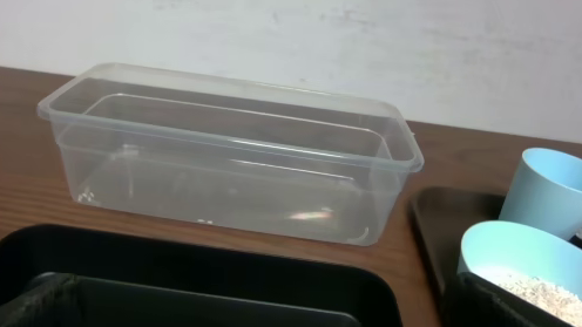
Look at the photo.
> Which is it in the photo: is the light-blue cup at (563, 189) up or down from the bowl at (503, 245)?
up
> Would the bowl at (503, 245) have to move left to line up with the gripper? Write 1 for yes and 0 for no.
1
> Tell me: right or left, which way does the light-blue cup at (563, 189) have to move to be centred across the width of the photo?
left
